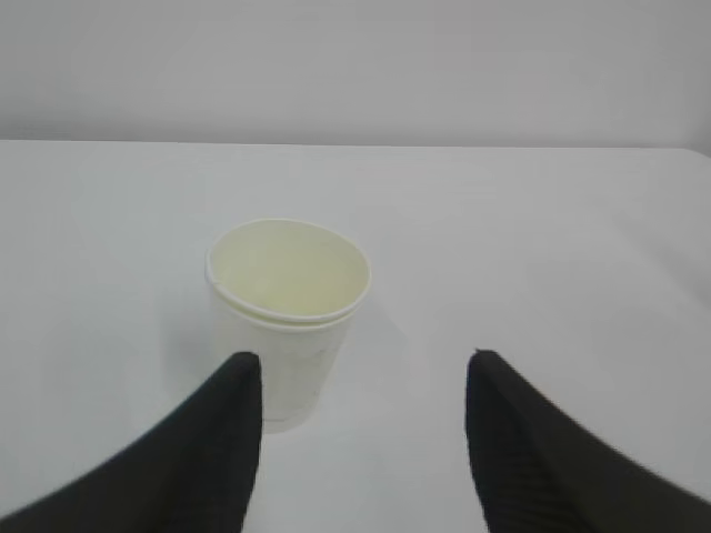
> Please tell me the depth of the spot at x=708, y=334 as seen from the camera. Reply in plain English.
The spot at x=708, y=334 sits about 40.0 cm away.
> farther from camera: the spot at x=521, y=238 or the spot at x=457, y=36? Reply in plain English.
The spot at x=457, y=36 is further away.
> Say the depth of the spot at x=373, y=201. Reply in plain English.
Depth: 46.3 cm.
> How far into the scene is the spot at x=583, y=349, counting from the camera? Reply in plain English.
The depth is 35.9 cm.
